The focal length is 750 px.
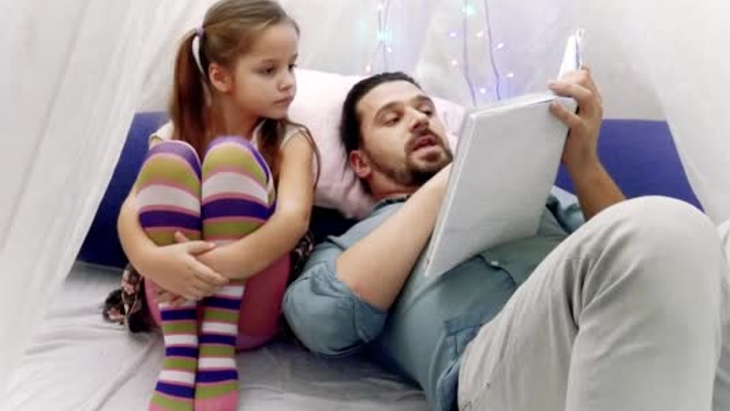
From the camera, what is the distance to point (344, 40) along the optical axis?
1.53 meters

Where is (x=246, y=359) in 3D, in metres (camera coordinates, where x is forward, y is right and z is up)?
(1.12, -0.18, -0.23)

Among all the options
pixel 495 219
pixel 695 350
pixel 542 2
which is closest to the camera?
pixel 695 350

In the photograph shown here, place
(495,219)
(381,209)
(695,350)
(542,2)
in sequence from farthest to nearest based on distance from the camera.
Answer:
(542,2) → (381,209) → (495,219) → (695,350)

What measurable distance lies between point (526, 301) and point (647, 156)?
0.69 metres

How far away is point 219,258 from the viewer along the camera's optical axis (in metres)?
0.99

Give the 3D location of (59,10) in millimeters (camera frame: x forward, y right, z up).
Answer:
(655, -267, 171)

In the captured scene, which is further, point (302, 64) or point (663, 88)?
point (302, 64)

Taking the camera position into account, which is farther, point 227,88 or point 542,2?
point 542,2

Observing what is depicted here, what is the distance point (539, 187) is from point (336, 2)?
710 millimetres

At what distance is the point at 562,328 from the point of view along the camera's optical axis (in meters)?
0.70

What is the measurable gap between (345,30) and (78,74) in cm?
89

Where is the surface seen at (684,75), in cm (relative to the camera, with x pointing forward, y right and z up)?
(112, 48, 19)

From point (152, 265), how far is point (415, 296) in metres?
0.35

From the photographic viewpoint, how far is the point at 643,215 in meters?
0.66

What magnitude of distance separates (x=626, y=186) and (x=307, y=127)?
57cm

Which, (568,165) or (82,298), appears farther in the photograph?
(82,298)

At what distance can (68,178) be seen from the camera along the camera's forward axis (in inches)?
28.5

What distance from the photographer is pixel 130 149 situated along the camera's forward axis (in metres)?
1.33

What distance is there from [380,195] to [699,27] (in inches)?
21.5

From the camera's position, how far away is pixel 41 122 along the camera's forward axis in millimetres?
668

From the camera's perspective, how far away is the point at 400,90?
4.08 feet

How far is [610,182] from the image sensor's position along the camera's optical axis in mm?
1041
